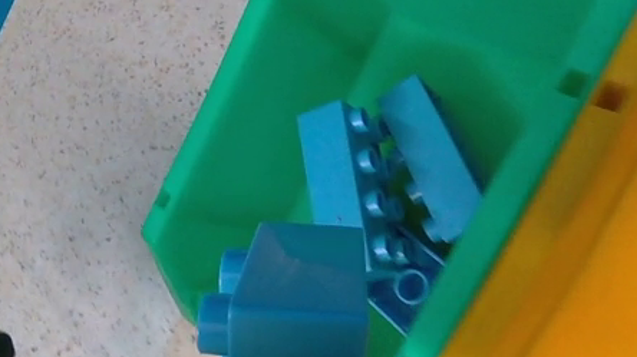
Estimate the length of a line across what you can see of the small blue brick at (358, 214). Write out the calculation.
Real size ≈ 6.5 cm
Edge pixels: (329, 103), (374, 276)
Size in the image = sqrt((374 - 329)^2 + (276 - 103)^2) = 179 px
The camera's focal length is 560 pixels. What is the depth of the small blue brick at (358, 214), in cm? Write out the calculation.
Distance from the camera = focal length * real size / size in the image = 560 * 6.5 / 179 = 20.3 cm
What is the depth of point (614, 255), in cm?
19.8
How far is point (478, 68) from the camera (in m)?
0.234
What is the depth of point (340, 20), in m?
0.229
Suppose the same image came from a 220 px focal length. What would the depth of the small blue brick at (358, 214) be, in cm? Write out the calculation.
Distance from the camera = focal length * real size / size in the image = 220 * 6.5 / 179 = 8.0 cm
